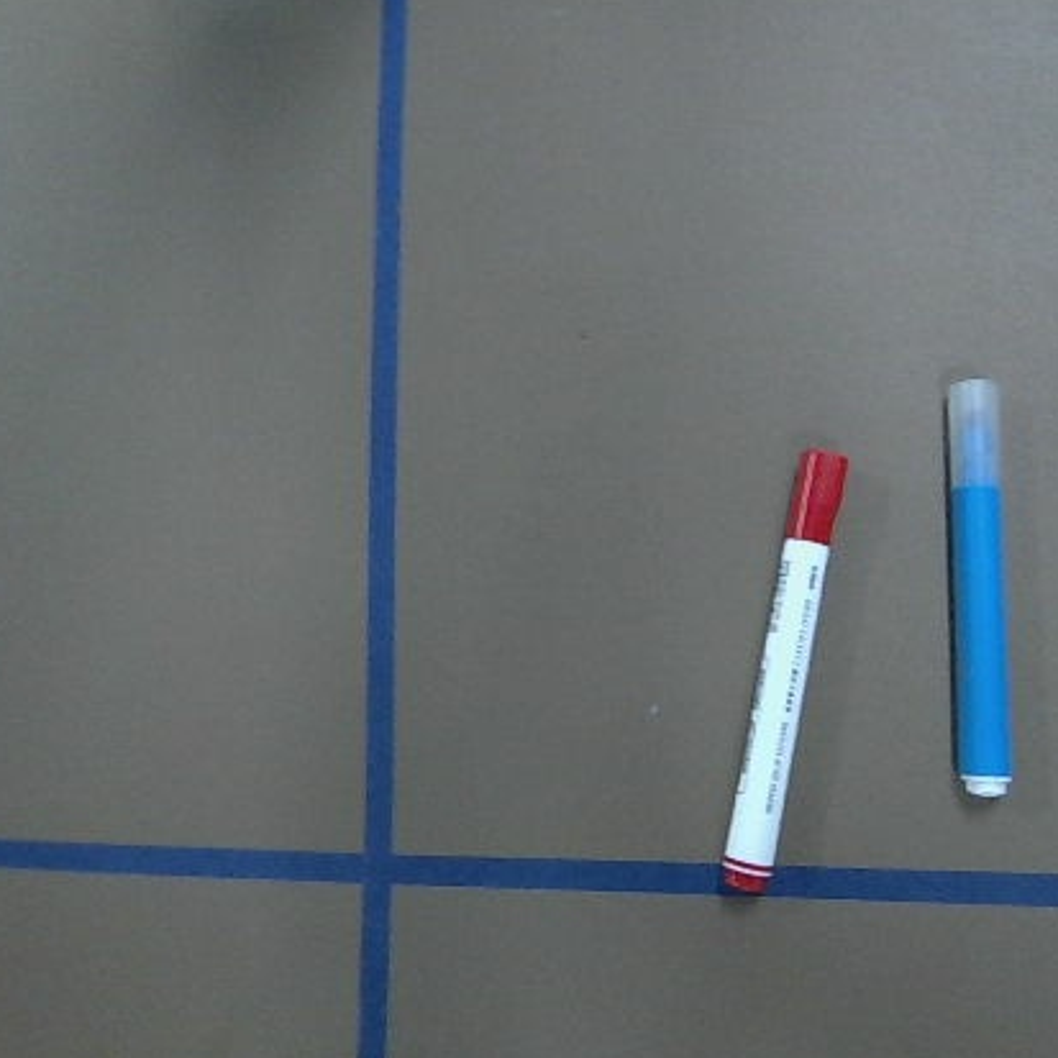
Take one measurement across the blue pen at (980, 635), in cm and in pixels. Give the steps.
Actual size ~ 13.4 cm
Endpoints: (972, 380), (985, 794)
Size in pixels = sqrt((985 - 972)**2 + (794 - 380)**2) = 414 px
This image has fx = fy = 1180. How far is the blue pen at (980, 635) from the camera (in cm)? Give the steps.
Depth = focal length * actual size / size in pixels = 1180 * 13.4 / 414 = 38.2 cm
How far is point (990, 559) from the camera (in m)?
0.379
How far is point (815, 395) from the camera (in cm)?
40.8
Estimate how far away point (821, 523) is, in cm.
38.8
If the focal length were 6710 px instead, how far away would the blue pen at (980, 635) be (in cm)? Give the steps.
Depth = focal length * actual size / size in pixels = 6710 * 13.4 / 414 = 217.2 cm
